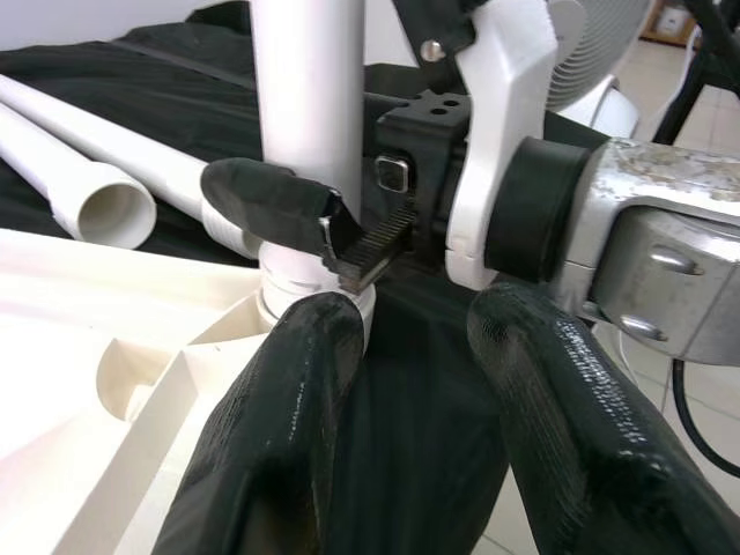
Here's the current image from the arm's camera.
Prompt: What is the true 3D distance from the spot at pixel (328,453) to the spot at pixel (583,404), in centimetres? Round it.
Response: 4 cm or so.

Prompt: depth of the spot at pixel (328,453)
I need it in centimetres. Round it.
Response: Estimated at 7 cm.

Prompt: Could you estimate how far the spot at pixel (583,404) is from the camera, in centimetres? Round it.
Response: Estimated at 6 cm.

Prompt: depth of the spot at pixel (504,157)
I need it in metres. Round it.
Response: Roughly 0.13 m from the viewpoint.

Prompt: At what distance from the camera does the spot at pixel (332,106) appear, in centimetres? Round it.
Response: About 16 cm from the camera.

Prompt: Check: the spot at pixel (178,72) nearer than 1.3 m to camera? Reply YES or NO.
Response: YES.

